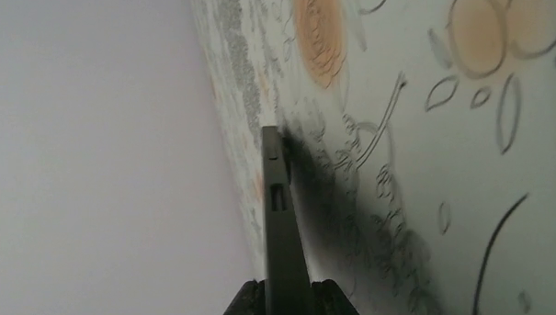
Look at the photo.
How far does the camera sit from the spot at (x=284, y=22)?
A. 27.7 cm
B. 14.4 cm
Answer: B. 14.4 cm
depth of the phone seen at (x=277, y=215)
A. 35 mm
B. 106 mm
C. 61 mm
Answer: B. 106 mm
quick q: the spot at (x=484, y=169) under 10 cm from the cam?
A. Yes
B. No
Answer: A. Yes
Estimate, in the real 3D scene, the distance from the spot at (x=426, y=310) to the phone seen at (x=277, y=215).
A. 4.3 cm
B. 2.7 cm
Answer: A. 4.3 cm
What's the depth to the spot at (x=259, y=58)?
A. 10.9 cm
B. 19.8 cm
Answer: B. 19.8 cm
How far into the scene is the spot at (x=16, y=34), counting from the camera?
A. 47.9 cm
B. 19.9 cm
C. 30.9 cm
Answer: A. 47.9 cm
